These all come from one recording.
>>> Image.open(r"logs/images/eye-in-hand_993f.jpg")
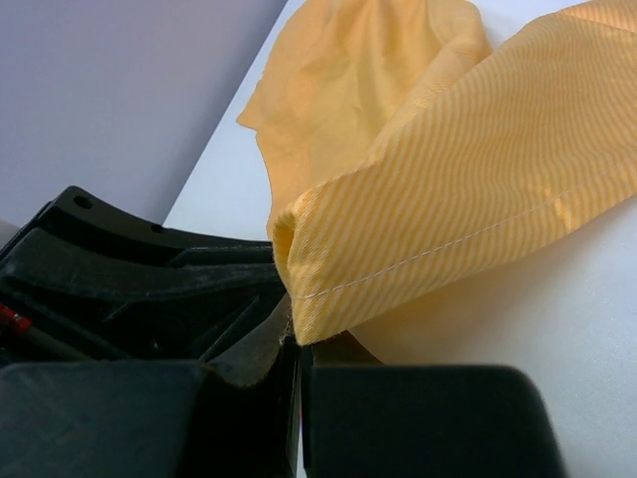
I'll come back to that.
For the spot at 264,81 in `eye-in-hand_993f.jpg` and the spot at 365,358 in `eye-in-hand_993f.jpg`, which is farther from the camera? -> the spot at 264,81 in `eye-in-hand_993f.jpg`
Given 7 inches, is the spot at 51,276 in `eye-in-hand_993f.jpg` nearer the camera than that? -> yes
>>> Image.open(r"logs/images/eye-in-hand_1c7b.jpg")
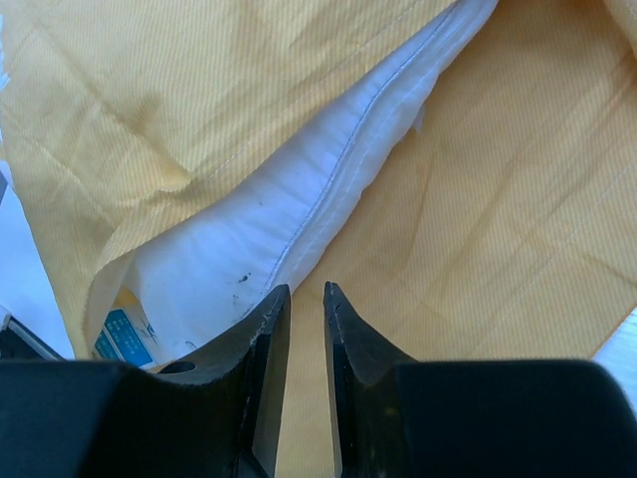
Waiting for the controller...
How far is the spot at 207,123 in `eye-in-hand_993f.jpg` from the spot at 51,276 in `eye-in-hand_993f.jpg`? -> 22.3 inches
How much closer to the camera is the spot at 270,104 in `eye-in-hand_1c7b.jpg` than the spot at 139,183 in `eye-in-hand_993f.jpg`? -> 17.9 inches
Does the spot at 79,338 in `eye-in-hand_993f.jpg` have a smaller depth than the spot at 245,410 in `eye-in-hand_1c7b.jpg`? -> no
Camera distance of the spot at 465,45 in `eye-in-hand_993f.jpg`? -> 10.6 inches
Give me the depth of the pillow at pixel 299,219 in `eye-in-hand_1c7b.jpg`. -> 8.4 inches
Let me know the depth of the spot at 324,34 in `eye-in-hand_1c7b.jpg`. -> 7.1 inches
